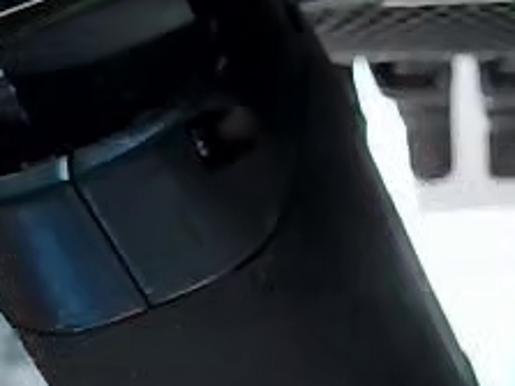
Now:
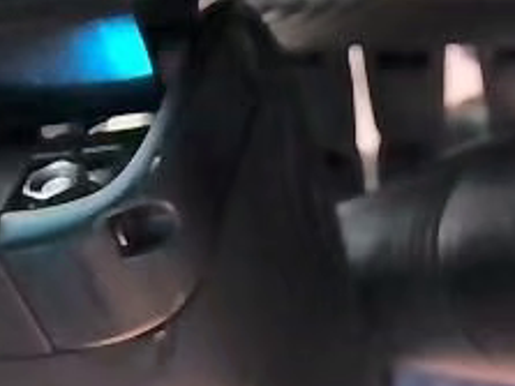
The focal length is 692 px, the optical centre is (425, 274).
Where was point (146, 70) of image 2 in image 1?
moved
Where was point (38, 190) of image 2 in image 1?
moved
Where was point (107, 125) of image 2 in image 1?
moved
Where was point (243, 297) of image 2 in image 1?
on the gripper
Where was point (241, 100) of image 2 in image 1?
on the gripper
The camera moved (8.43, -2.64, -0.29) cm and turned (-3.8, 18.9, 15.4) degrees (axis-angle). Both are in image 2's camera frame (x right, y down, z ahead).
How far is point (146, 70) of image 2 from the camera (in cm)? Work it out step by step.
Match in image 1: it moved, so can't triangulate
Depth by eye ≈ 6.2 cm
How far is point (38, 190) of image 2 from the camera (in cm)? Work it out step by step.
Match in image 1: it moved, so can't triangulate
Depth by eye ≈ 5.9 cm
